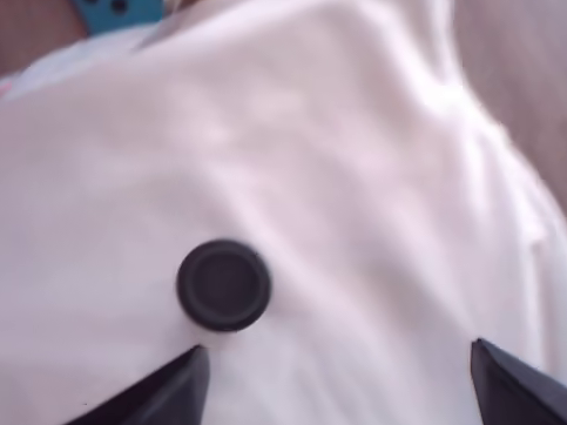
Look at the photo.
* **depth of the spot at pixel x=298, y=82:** 10.7 in.
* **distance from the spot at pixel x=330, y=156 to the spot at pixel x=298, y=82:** 1.6 in.
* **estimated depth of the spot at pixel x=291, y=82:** 10.7 in.
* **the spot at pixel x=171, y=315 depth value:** 9.6 in.
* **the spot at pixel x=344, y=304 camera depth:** 10.2 in.
